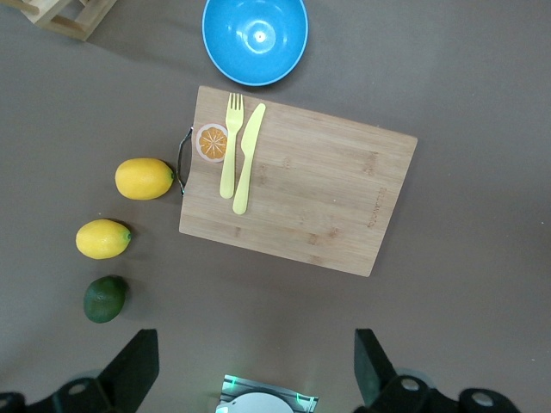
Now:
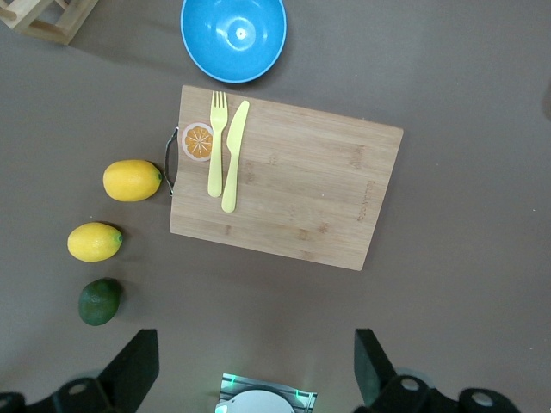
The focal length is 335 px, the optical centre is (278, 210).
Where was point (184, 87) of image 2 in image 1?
[201, 87]
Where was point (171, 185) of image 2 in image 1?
[183, 185]
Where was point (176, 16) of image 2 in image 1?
[196, 17]
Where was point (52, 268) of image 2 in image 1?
[58, 264]
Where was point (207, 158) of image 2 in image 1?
[221, 159]
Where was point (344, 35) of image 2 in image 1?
[363, 43]
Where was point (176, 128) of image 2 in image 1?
[191, 128]
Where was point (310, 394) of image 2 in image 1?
[311, 398]
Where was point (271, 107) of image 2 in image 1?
[287, 111]
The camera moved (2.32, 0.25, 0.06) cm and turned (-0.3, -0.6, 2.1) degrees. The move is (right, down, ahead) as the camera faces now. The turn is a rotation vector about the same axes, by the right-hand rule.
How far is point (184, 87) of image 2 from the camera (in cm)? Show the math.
Match in image 1: (201, 87)
Lens distortion: small
With the camera's turn undone = (201, 87) rotated by (0.3, 0.6, -2.1) degrees = (200, 88)
Shift in x = 200 − 184 = 16 px
Pixels from centre = 200 − 278 = -78 px
Depth = (focal length × move right − pixels from centre × move ahead) ÷ shift = (335 × 2.32 − (-78) × 0.06) ÷ 16 = (777.2 − (-4.68)) ÷ 16 = 781.88 ÷ 16 = 48.9 cm
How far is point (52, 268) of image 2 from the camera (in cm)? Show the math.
Match in image 1: (58, 264)
Lens distortion: small
With the camera's turn undone = (58, 264) rotated by (0.3, 0.6, -2.1) degrees = (65, 270)
Shift in x = 65 − 52 = 13 px
Pixels from centre = 65 − 278 = -213 px
Depth = (focal length × move right − pixels from centre × move ahead) ÷ shift = (335 × 2.32 − (-213) × 0.06) ÷ 13 = (777.2 − (-12.78)) ÷ 13 = 789.98 ÷ 13 = 60.8 cm
